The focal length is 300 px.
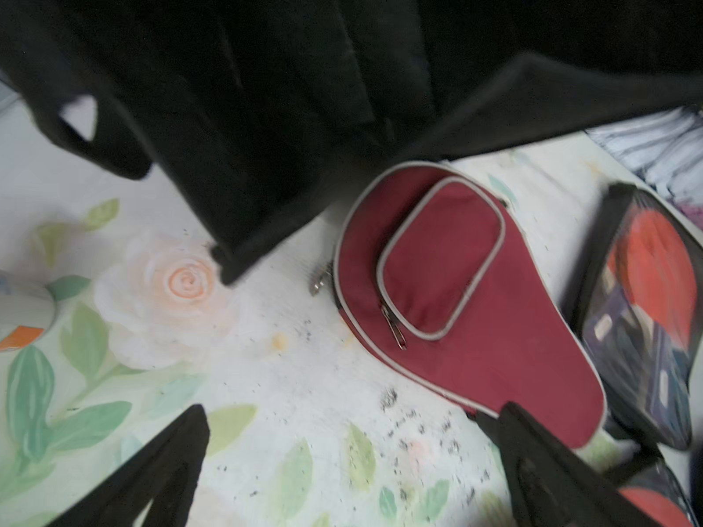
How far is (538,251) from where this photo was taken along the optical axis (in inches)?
13.64

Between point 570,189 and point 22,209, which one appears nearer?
point 22,209

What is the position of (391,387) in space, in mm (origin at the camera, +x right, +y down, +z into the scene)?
(35, 100, 258)

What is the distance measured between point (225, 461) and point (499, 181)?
0.382 meters

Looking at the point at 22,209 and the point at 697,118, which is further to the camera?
the point at 697,118

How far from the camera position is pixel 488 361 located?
9.88 inches

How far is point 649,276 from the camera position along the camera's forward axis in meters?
0.352

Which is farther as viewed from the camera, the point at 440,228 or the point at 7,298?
the point at 440,228

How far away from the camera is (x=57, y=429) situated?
0.193m

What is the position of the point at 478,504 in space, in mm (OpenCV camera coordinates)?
(107, 189, 251)

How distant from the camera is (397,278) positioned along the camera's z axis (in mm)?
242

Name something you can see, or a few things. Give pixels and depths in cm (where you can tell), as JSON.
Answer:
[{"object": "fabric cover", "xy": [468, 293], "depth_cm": 25.2}, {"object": "canvas bag", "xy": [263, 104]}]

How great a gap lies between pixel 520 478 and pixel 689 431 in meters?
0.393

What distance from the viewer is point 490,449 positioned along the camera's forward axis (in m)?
0.266

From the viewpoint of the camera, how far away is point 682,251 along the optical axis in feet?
1.259

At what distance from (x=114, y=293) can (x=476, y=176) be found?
0.368m

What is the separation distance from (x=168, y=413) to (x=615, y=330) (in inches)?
16.85

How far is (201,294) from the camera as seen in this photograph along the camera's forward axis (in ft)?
0.770
